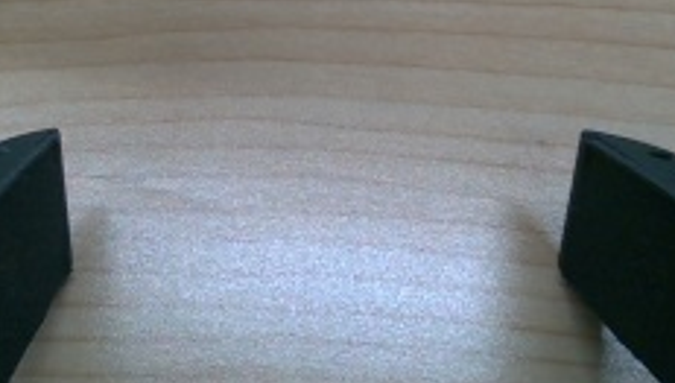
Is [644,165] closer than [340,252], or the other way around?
[644,165]

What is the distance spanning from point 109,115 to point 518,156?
2.88 inches

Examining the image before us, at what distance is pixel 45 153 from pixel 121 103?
0.034 metres

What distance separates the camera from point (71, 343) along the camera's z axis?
94mm

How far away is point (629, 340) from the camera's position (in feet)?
0.278

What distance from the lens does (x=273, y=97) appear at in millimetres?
115

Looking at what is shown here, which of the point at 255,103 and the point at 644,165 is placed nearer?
the point at 644,165

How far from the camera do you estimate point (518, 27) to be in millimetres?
127

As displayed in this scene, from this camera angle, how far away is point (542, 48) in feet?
0.413

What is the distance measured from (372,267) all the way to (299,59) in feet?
0.136

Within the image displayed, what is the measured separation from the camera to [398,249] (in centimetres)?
10.7

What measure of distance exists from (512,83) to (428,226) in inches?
1.34

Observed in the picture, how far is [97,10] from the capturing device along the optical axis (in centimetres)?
11.9

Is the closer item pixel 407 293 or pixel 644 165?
pixel 644 165

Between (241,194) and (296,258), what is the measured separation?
1.4cm

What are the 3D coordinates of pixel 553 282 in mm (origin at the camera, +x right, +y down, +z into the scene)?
(34, 14, 108)

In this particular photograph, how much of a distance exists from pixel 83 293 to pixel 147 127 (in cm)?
3.1

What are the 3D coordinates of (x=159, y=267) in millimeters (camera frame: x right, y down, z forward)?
(-29, 12, 101)

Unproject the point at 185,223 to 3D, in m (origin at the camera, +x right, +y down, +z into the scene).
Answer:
(-0.025, 0.005, 0.104)

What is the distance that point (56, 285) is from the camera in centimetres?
9.3

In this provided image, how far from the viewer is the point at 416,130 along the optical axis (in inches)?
4.55
